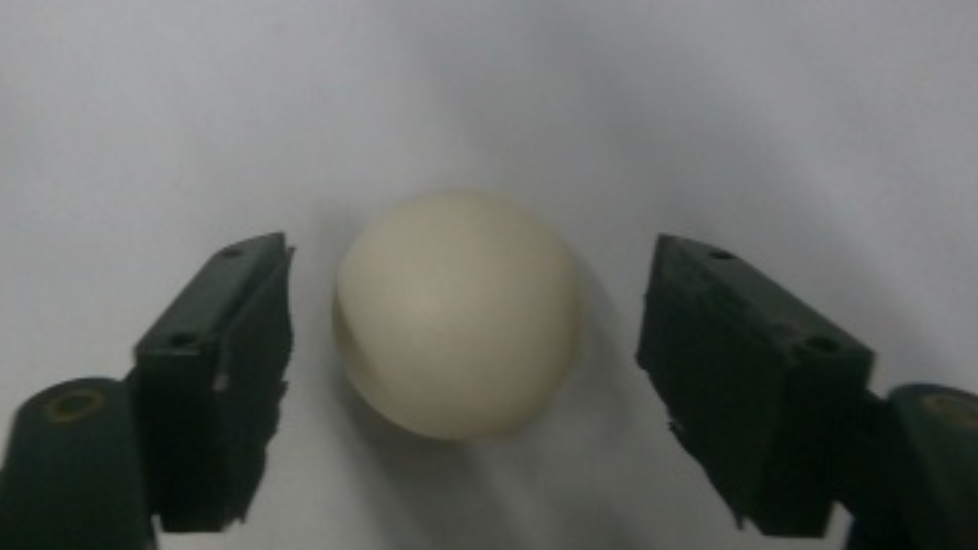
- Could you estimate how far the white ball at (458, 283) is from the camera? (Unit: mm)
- 88 millimeters
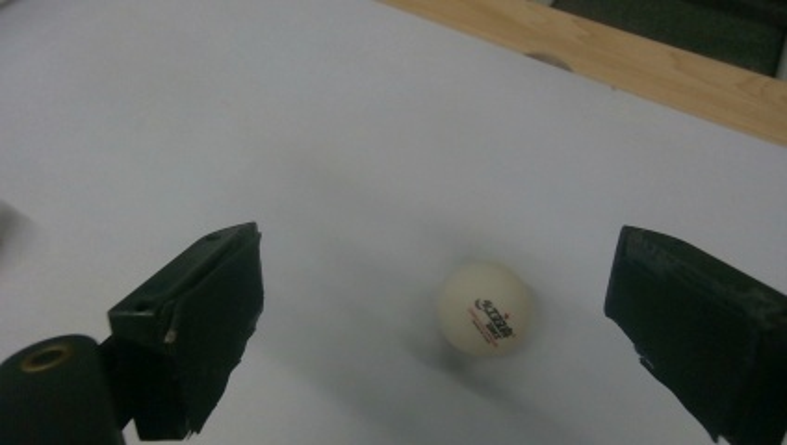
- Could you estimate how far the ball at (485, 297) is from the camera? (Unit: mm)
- 158 millimeters
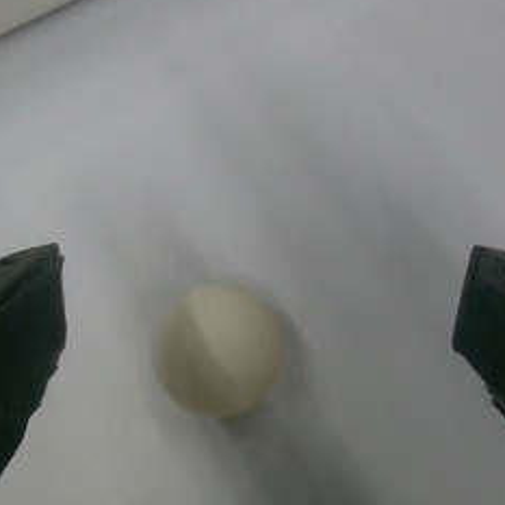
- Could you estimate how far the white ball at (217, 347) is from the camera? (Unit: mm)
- 128 millimeters
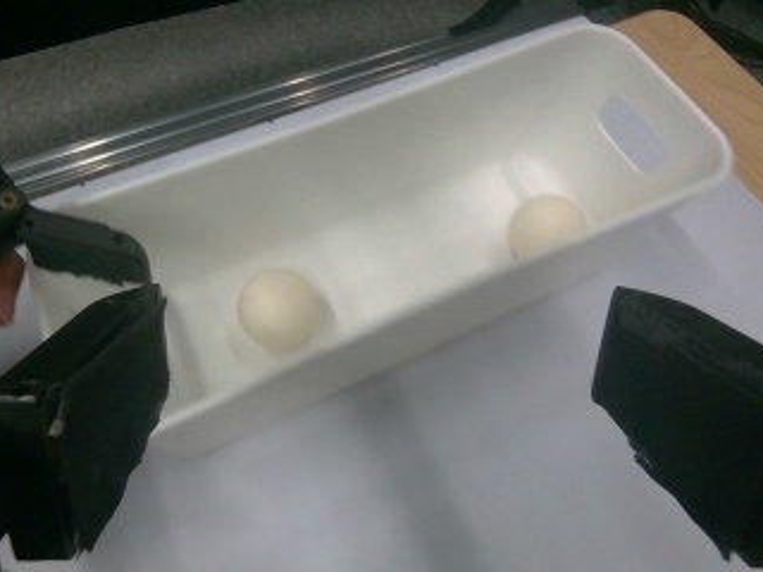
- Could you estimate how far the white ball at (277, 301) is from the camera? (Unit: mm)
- 259 millimeters
